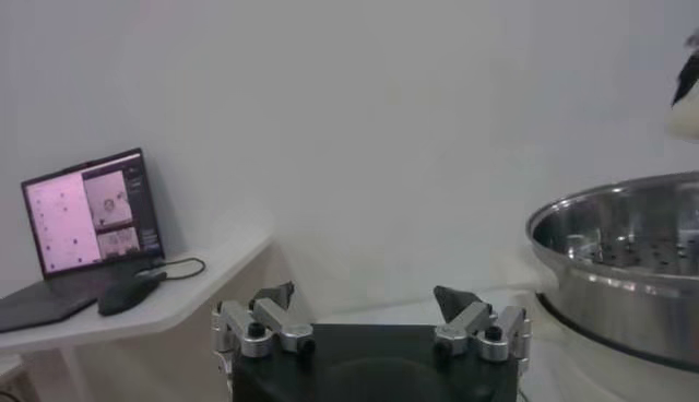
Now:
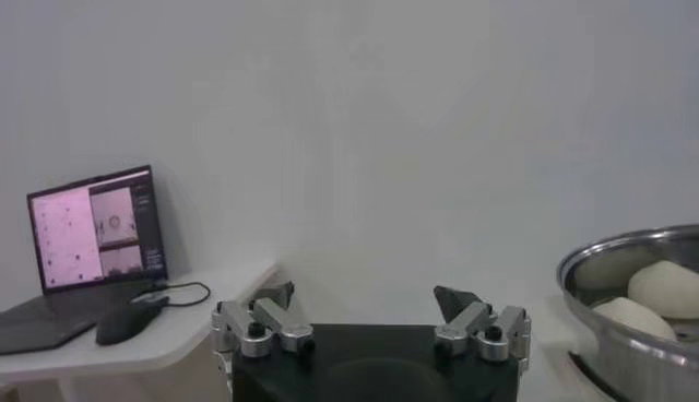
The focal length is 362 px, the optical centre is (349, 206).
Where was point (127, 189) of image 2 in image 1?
[119, 173]
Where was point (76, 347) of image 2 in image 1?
[80, 319]
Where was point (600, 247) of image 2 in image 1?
[567, 202]
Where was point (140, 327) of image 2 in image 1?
[139, 298]
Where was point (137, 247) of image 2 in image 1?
[132, 229]
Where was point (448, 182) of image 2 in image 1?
[430, 152]
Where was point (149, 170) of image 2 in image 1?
[139, 153]
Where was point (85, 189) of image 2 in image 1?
[78, 174]
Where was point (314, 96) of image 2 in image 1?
[297, 73]
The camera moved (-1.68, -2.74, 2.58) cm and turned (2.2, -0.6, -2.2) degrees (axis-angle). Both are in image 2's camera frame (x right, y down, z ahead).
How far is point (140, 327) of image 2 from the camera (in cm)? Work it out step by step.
Same point in image 1: (139, 298)
Lens distortion: small
With the camera's turn undone = (139, 298) rotated by (-2.2, 0.6, 2.2) degrees = (138, 304)
Disparity in y = 304 − 327 = -23 px
Pixels from centre = 304 − 206 = 98 px
Depth = (focal length × move down − pixels from centre × move ahead) ÷ disparity = (362 × (-2.74) − 98 × 2.58) ÷ (-23) = (-991.88 − 252.84) ÷ (-23) = -1244.72 ÷ (-23) = 54.1 cm
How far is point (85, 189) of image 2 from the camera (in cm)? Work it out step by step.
Same point in image 1: (78, 174)
Lens distortion: small
With the camera's turn undone = (78, 174) rotated by (-2.2, 0.6, 2.2) degrees = (86, 178)
Disparity in y = 178 − 189 = -11 px
Pixels from centre = 178 − 206 = -28 px
Depth = (focal length × move down − pixels from centre × move ahead) ÷ disparity = (362 × (-2.74) − (-28) × 2.58) ÷ (-11) = (-991.88 − (-72.24)) ÷ (-11) = -919.64 ÷ (-11) = 83.6 cm
